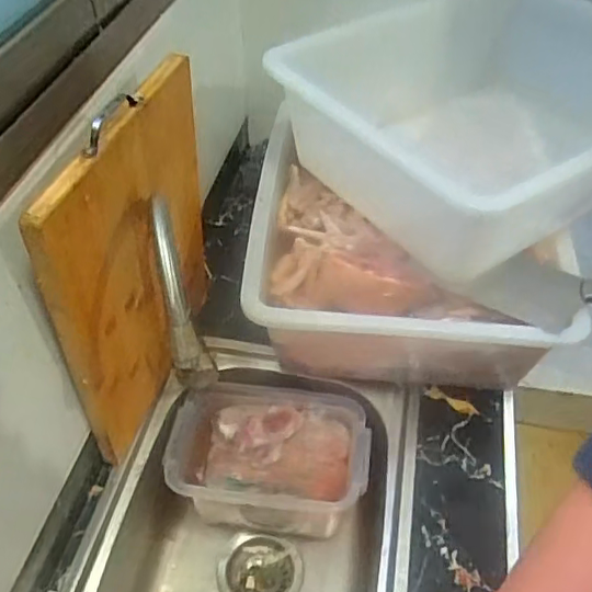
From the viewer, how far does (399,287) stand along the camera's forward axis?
28.20 inches

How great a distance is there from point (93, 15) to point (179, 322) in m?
0.291

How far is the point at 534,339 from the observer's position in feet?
2.119

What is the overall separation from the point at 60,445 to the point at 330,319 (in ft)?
0.975

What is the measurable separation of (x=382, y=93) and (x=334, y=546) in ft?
1.968

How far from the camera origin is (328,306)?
723 mm

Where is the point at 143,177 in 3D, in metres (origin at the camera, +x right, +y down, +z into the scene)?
(-0.142, -0.111, 0.587)

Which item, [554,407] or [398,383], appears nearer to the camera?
[398,383]

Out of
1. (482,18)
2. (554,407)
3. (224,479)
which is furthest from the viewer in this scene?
(554,407)

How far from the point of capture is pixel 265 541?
2.689 feet

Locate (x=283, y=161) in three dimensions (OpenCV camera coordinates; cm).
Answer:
(-1.7, -18.5, 87.0)

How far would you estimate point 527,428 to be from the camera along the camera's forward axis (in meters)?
1.459

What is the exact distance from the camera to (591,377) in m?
1.363

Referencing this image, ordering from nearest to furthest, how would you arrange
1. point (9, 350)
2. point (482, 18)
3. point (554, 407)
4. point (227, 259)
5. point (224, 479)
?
point (9, 350)
point (224, 479)
point (482, 18)
point (227, 259)
point (554, 407)

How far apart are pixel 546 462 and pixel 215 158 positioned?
3.307 feet

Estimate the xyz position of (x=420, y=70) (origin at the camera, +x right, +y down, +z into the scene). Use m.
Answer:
(0.168, -0.304, 0.851)

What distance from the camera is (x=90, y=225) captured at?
516 mm

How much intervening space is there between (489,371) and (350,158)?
0.300 meters

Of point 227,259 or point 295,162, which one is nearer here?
point 295,162

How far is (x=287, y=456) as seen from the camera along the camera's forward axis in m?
0.769

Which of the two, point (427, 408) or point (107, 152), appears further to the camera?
point (427, 408)

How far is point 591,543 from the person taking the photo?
1.129ft

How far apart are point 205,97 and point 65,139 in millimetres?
467
